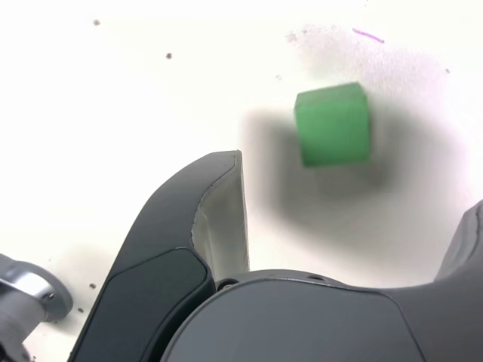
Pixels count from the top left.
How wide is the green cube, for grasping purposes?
40 millimetres
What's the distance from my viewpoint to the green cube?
169 millimetres
